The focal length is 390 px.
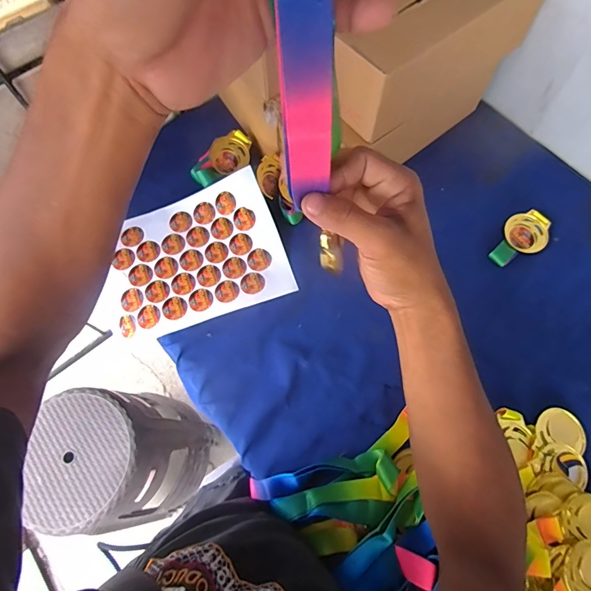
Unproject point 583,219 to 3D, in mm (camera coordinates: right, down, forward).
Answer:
(441, -116, 594)

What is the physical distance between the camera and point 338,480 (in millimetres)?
473

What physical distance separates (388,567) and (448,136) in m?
0.648

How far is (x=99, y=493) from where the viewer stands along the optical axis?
0.826 metres

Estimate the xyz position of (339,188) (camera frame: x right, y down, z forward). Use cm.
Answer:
(3.0, -7.3, 26.6)

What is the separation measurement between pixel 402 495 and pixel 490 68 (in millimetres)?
631

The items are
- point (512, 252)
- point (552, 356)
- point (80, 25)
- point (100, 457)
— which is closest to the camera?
point (80, 25)

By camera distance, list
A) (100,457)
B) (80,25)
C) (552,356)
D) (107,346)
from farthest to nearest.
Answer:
(107,346) > (100,457) > (552,356) > (80,25)

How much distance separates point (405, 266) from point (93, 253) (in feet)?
0.663

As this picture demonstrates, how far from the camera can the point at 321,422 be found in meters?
0.506

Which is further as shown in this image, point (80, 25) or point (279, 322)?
point (279, 322)

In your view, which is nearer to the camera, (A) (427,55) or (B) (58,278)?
(B) (58,278)

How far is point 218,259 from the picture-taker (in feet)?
1.990

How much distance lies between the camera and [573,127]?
611mm

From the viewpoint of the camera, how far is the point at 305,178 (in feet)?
0.831

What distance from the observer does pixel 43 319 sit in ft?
0.870

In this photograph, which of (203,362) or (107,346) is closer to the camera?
(203,362)

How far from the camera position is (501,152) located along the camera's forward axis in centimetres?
64.4

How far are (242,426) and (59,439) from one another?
0.625m

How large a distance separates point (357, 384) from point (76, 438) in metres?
0.711

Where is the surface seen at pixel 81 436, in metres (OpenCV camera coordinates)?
(-0.484, 0.321, 0.881)

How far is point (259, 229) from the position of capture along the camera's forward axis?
61.2cm

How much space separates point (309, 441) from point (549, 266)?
430 mm
